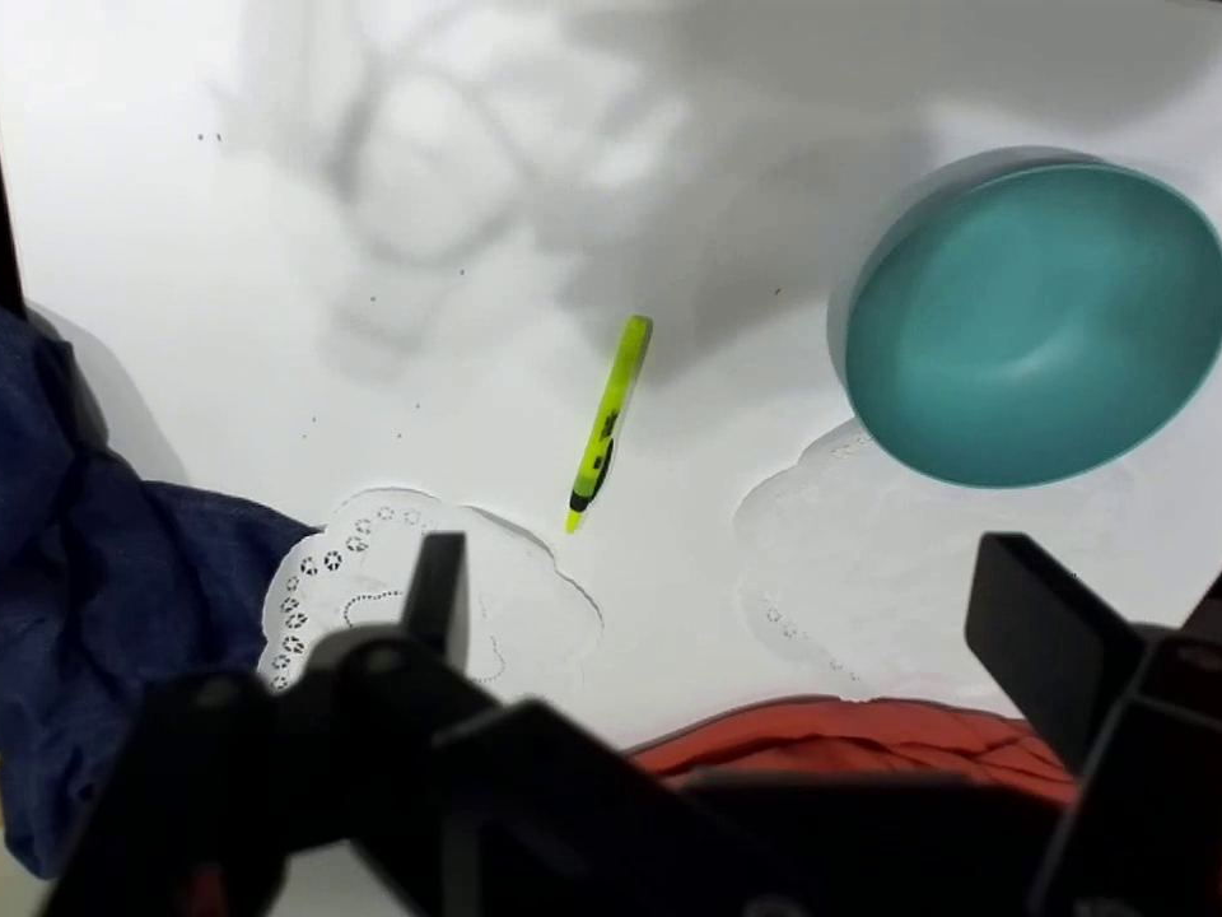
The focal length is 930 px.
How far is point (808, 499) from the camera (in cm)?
58.0
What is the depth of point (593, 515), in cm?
60.4
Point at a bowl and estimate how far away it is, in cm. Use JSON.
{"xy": [1045, 291], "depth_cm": 49.8}
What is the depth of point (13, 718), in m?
0.624
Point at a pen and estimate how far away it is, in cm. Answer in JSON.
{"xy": [638, 329], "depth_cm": 52.8}
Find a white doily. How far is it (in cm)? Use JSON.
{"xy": [337, 587], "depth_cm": 63.1}
